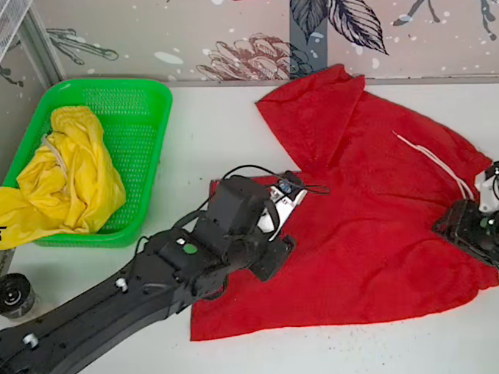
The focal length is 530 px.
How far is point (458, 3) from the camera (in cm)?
113.0
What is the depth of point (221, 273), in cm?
61.4
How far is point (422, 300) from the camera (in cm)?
87.6
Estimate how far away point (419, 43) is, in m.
1.211
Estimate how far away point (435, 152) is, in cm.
108.0
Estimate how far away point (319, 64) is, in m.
1.241
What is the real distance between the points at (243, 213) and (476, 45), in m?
0.807
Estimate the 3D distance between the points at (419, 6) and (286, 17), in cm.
28.5
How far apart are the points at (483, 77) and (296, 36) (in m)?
0.466
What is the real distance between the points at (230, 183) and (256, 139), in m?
0.494
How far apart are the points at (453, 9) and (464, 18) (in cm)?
4.1
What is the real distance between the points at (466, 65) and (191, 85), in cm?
64.7
